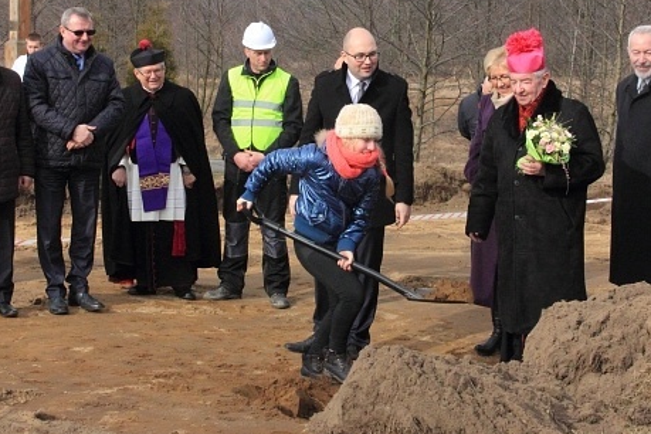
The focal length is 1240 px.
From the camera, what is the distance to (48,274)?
372 inches

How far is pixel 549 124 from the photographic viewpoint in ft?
21.5

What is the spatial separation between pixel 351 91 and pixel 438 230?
8238 millimetres

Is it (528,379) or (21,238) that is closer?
(528,379)

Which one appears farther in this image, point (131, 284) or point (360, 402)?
point (131, 284)

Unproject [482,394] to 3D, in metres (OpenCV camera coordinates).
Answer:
(0.67, 0.76, 5.29)

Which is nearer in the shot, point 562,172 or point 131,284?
point 562,172

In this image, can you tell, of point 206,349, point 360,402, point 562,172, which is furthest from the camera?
point 206,349

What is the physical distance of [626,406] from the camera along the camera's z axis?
575cm

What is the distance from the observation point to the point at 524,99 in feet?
22.2

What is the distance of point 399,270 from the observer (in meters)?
12.2

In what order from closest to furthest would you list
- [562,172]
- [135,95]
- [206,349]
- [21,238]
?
[562,172] → [206,349] → [135,95] → [21,238]

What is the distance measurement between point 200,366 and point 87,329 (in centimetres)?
137

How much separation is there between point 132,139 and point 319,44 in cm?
1582

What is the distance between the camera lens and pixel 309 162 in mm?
7066

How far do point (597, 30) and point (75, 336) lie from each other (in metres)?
17.8

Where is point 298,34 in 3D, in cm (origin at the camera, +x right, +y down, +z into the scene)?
(-57, -384, 2615)

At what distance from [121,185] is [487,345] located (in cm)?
337

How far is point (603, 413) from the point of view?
5.71 meters

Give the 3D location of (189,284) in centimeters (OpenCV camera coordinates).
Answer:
(-113, 56, 1035)

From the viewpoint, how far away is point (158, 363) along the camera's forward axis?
789cm

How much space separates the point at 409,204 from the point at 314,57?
18421 mm

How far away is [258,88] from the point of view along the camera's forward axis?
9.89 meters
